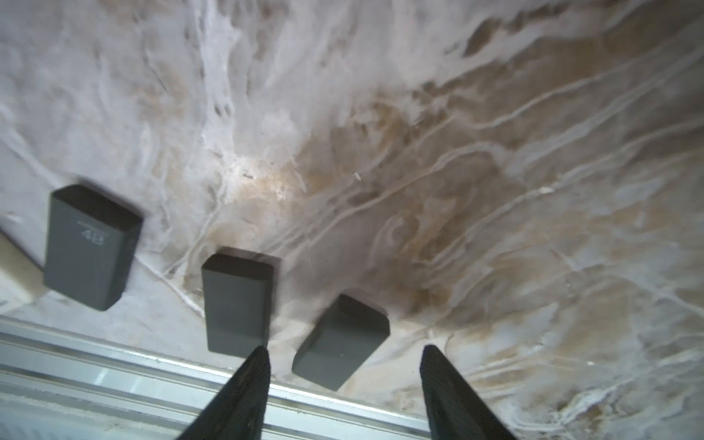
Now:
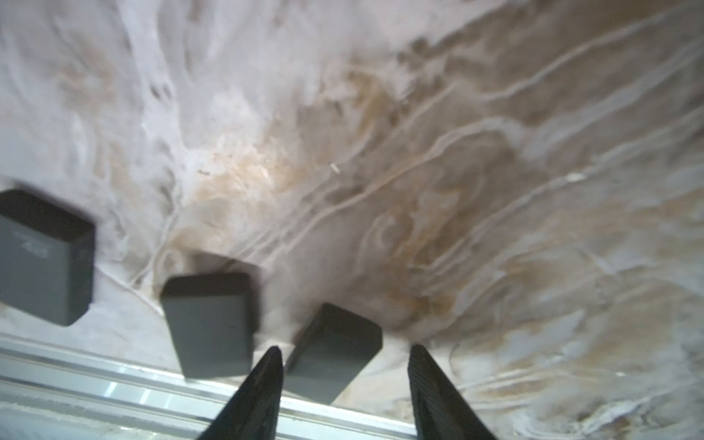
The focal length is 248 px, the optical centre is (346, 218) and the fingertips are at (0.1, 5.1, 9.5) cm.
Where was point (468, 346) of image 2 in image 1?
[461, 336]
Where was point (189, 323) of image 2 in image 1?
[222, 300]
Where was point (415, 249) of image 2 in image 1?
[420, 246]
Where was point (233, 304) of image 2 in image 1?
[258, 289]
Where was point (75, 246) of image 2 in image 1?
[128, 234]
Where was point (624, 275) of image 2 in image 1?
[588, 272]
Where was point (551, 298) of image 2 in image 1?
[530, 292]
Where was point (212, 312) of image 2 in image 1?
[241, 293]
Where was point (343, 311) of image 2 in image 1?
[355, 301]
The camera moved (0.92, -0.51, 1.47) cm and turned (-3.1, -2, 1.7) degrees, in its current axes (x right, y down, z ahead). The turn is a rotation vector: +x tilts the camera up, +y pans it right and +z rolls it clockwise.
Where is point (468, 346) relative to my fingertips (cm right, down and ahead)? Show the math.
In image 1: (461, 336)
Lens distortion: small
Corrected for the turn = (461, 336) rotated by (3.1, 2, -1.7) degrees = (472, 318)
Parallax in y = 318 − 346 = -28 px
Pixels from centre = 318 − 218 = 100 px
Depth = (focal length × move down − pixels from centre × move ahead) / parallax = (248 × (-0.51) − 100 × 1.47) / (-28) = (-126.48 − 147) / (-28) = -273.48 / (-28) = 9.8 cm
Right of the camera ≈ 4.8 cm
Down from the camera ≈ 4.7 cm
Offset = (right, down, depth) − fingertips = (4.8, 4.7, 9.8) − (0.1, 5.1, 9.5) = (4.7, -0.4, 0.3) cm
Between the fingers? maybe
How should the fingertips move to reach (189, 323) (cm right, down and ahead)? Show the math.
In image 1: (222, 300)
Lens distortion: small
Corrected for the turn = (222, 300) rotated by (3.1, 2, -1.7) degrees = (237, 288)
Parallax in x = 237 − 189 = 48 px
Pixels from centre = 237 − 346 = -109 px
Depth = (focal length × move right − pixels from centre × move ahead) / parallax = (248 × 0.92 − (-109) × 1.47) / 48 = (228.16 − (-160.23)) / 48 = 388.39 / 48 = 8.1 cm
Right of the camera ≈ -5.1 cm
Down from the camera ≈ 3.2 cm
Offset = (right, down, depth) − fingertips = (-5.1, 3.2, 8.1) − (0.1, 5.1, 9.5) = (-5.2, -1.9, -1.4) cm
Between the fingers? no
